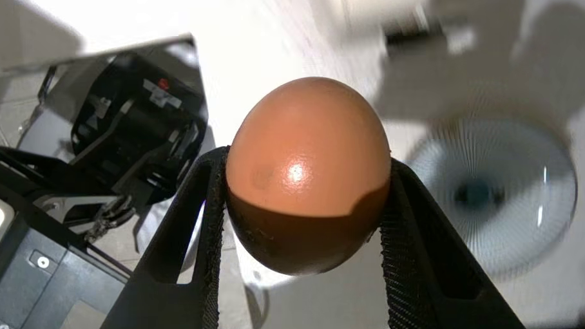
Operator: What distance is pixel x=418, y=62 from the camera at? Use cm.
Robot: 43.5 cm
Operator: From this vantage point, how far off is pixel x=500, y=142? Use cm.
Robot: 42.8 cm
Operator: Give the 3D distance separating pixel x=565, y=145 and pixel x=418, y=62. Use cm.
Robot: 17.5 cm
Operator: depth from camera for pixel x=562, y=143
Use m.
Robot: 0.438 m
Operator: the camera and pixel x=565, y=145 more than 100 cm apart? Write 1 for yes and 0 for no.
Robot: 0
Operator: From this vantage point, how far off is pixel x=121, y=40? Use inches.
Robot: 17.3 in
